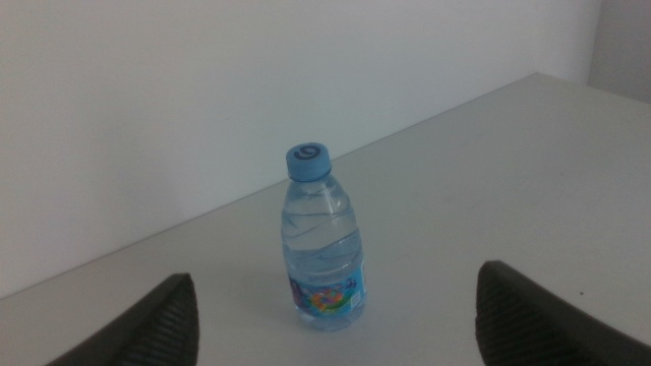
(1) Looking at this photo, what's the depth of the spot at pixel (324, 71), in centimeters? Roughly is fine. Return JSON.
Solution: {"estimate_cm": 58}
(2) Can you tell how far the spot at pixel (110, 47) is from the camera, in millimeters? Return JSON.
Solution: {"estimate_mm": 450}
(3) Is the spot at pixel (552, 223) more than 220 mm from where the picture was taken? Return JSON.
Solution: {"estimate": true}
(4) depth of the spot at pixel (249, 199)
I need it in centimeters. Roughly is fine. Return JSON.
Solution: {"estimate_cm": 60}
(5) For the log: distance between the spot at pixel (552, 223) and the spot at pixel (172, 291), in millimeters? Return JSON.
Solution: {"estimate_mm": 468}
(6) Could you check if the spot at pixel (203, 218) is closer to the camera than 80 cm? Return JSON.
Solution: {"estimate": true}
